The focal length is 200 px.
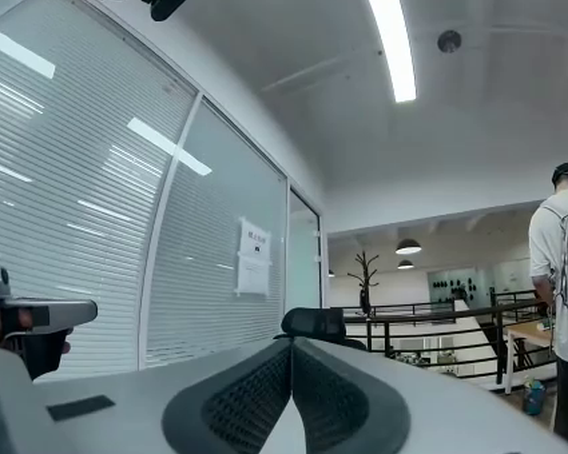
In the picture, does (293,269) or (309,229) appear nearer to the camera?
(293,269)

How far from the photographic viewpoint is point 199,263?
3.164 feet

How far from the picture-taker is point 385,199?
2472mm

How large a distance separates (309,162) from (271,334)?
2.137 metres

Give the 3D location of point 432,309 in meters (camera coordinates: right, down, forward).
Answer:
(4.835, 2.621, 5.330)

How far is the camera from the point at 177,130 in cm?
97.5

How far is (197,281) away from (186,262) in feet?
0.348

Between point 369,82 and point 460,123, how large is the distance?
1442 millimetres

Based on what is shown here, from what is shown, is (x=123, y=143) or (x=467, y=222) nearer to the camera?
(x=123, y=143)

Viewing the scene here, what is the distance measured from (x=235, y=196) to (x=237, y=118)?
638mm

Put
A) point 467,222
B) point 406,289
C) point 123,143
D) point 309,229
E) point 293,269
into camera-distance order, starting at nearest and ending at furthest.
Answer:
point 123,143
point 293,269
point 309,229
point 467,222
point 406,289

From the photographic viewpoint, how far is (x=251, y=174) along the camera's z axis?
148.9cm

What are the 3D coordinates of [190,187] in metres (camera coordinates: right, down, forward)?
(-0.481, -0.207, 1.000)

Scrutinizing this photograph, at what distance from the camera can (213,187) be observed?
1141 mm

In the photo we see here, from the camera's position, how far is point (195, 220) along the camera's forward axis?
0.995 metres

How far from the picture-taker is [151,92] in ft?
2.819

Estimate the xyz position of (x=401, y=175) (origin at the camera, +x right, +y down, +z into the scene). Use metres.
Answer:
(1.556, -0.711, 2.442)

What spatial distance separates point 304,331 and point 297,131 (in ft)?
7.688

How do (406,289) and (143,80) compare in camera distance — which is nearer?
(143,80)

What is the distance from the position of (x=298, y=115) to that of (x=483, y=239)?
5736 millimetres

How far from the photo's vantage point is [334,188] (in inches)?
115.20

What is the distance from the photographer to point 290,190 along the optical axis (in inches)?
82.30

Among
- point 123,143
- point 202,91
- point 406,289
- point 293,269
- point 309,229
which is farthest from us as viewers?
point 406,289
